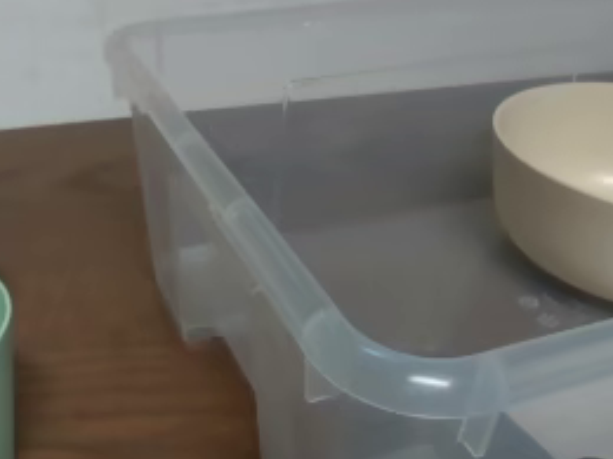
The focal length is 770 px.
(1) From where this photo was taken, how far away is point (50, 340)?
(A) 14.6 inches (B) 29.6 inches
Solution: A
(2) Report the depth value at point (159, 408).
(A) 43.1 inches (B) 24.0 inches (C) 13.3 inches (D) 7.4 inches
Solution: C
(3) Quick one: depth of point (522, 227)?
(A) 8.3 inches (B) 16.6 inches (C) 4.2 inches
Solution: B
(4) depth from camera for point (364, 125)
(A) 17.4 inches (B) 27.2 inches
Solution: A
(5) Given point (394, 8) and point (550, 342), return the one closer to the camera.
(A) point (550, 342) (B) point (394, 8)
Solution: A
(6) From this vantage point, how far off is point (324, 231)?
(A) 18.2 inches (B) 35.3 inches (C) 68.5 inches (D) 133.0 inches
Solution: A
